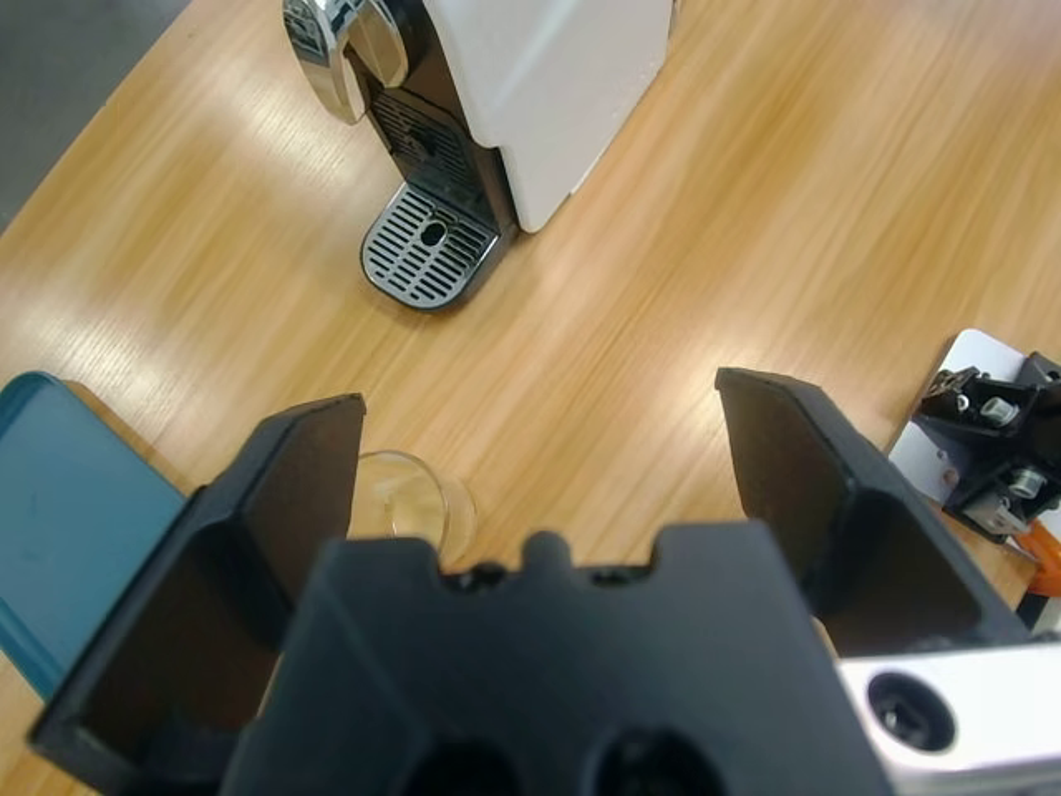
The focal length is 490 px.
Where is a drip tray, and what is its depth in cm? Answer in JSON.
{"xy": [425, 249], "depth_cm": 33.9}
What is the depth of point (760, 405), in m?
0.106
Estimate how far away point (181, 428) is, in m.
0.363
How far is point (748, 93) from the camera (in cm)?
36.1
